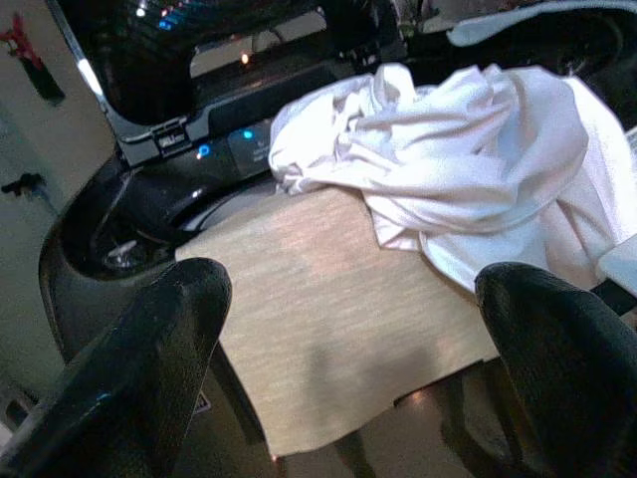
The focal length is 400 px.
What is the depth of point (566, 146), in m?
0.245
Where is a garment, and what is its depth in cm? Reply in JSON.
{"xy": [490, 166], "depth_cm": 24.4}
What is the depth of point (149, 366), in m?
0.061
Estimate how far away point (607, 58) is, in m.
0.349
